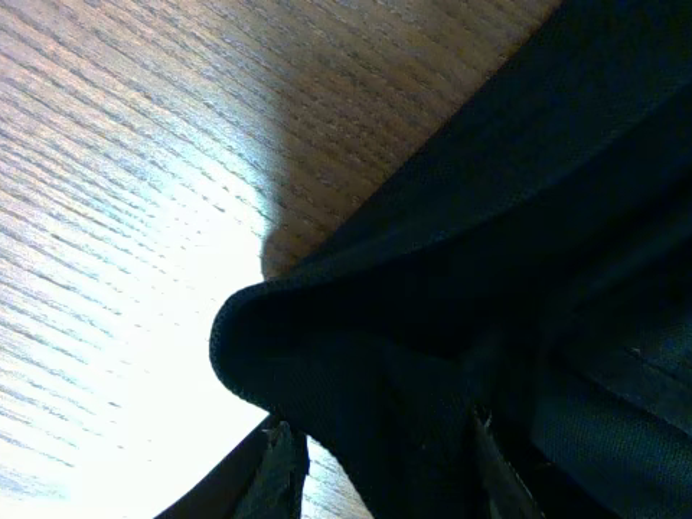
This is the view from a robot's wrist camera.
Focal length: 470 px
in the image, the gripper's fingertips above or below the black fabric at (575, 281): below
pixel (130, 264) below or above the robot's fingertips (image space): above
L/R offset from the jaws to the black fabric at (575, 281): right by 5 centimetres
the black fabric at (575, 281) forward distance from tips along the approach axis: 3 centimetres
